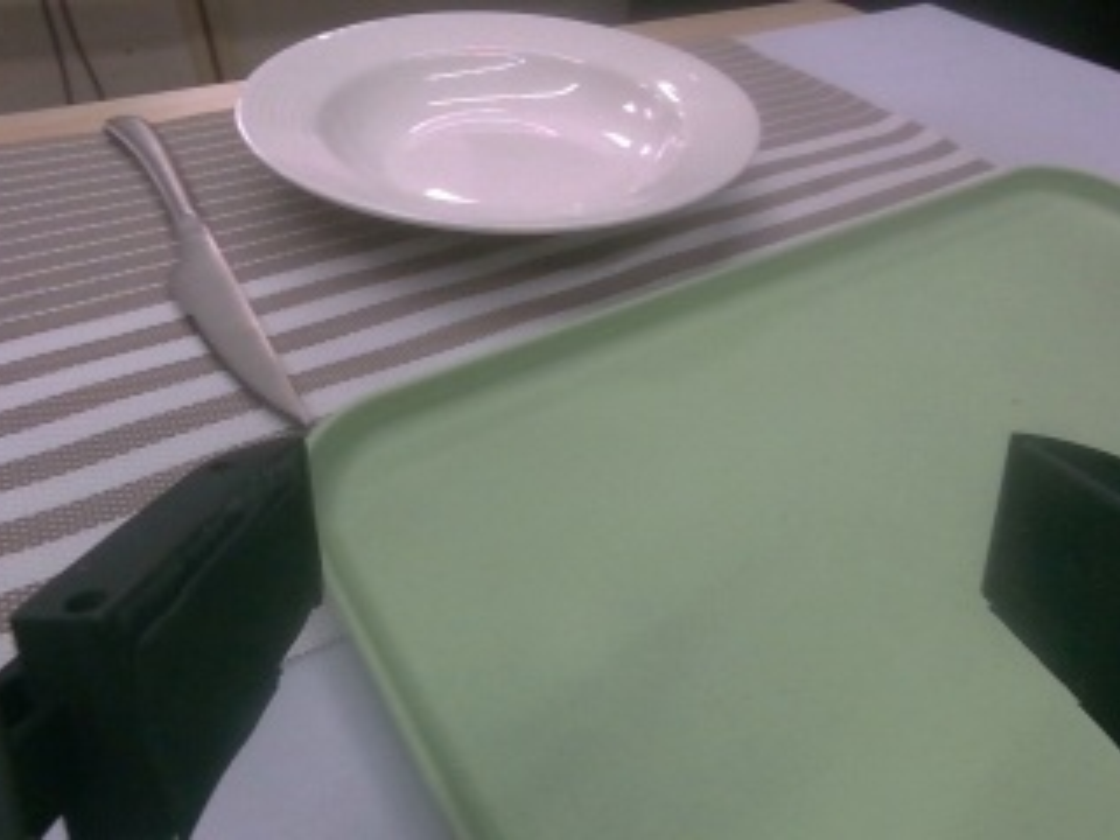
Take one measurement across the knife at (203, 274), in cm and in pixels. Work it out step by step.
True size ≈ 2.1 cm
Edges: (170, 293), (225, 262)
Size in the image = sqrt((225 - 170)^2 + (293 - 262)^2) = 63 px
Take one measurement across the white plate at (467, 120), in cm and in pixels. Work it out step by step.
True size ≈ 20.0 cm
Edges: (239, 124), (757, 124)
Size in the image = 757 - 239 = 518 px
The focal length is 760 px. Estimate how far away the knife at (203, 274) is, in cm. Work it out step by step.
Depth = focal length * true size / size in the image = 760 * 2.1 / 63 = 25.3 cm
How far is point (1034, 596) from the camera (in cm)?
8.4
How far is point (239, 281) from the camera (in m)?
0.27
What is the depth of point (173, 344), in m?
0.24
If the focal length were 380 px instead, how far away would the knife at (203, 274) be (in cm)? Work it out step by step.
Depth = focal length * true size / size in the image = 380 * 2.1 / 63 = 12.7 cm
